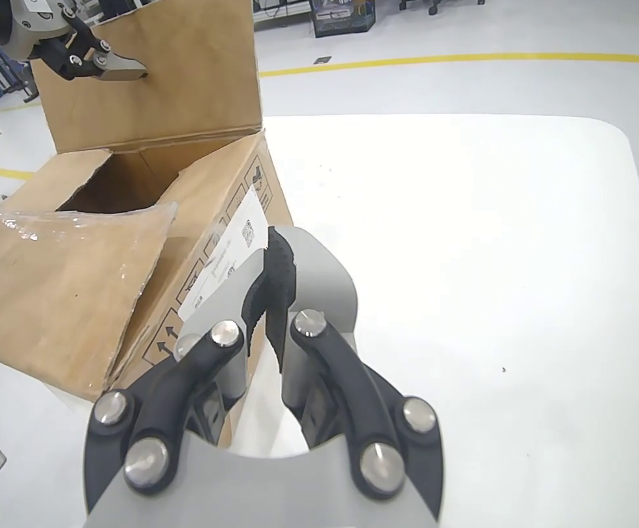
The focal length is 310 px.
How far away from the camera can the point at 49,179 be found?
29.7 centimetres

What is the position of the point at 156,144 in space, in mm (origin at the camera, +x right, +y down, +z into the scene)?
(-176, -128, 305)

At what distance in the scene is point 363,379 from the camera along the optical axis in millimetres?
76

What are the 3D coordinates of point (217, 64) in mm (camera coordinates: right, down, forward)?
(-90, -177, 255)

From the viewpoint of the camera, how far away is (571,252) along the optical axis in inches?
12.94

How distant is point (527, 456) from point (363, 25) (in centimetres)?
312.5

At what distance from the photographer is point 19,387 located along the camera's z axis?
0.993m

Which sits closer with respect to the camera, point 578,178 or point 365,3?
point 578,178

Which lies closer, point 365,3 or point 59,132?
point 59,132

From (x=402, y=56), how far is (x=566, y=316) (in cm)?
234.1

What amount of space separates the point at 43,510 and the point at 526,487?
3.901ft

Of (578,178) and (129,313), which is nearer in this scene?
(129,313)

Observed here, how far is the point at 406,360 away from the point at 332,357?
0.767ft

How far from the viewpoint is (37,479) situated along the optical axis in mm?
795

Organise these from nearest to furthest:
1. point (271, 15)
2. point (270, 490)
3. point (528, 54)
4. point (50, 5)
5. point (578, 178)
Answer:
1. point (270, 490)
2. point (50, 5)
3. point (578, 178)
4. point (528, 54)
5. point (271, 15)

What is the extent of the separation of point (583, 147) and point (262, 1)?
364.0 cm

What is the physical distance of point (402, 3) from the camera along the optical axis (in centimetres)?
267.6

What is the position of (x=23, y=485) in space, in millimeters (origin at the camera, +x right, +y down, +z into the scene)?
(-885, 680, 784)

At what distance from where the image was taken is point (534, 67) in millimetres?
1753

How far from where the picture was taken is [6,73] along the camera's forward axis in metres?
3.936

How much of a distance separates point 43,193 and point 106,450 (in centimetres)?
35.0

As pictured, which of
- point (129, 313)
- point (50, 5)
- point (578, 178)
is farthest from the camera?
point (578, 178)

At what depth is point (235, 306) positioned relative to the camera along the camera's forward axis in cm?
9.6
